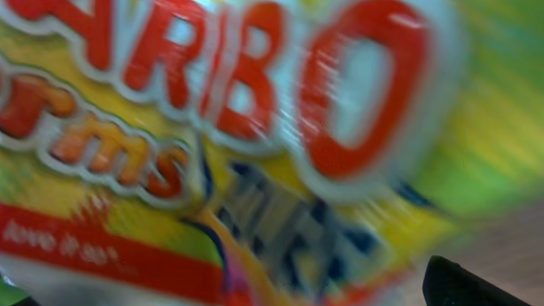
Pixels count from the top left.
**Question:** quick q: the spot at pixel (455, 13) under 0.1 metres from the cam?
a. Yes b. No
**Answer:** a. Yes

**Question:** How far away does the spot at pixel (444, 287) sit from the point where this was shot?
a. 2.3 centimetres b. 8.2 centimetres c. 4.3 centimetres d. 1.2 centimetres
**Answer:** b. 8.2 centimetres

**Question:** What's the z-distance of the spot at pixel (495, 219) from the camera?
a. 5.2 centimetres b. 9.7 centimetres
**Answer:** b. 9.7 centimetres

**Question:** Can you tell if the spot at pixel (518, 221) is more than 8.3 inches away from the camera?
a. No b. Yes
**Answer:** a. No

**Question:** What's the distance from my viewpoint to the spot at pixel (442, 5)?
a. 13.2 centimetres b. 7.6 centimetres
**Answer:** b. 7.6 centimetres

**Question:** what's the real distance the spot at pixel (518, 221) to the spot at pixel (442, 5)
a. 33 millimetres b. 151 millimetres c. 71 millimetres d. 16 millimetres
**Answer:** c. 71 millimetres

